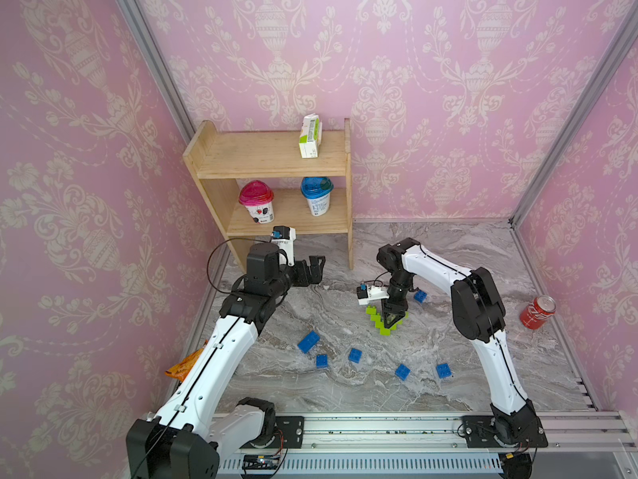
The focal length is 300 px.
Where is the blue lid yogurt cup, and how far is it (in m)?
(318, 189), 0.878 m
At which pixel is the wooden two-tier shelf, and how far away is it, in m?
(218, 171), 0.740 m
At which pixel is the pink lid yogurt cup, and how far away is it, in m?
(257, 195), 0.847 m
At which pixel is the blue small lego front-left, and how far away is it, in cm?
(321, 360), 85.5 cm
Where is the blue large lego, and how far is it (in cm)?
(312, 338), 90.0 cm
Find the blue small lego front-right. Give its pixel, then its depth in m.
(444, 371), 0.835 m
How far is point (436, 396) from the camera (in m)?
0.81
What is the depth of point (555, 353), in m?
0.88
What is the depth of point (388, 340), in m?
0.91
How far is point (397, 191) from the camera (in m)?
1.15
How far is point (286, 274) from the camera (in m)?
0.66
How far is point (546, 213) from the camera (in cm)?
107.6
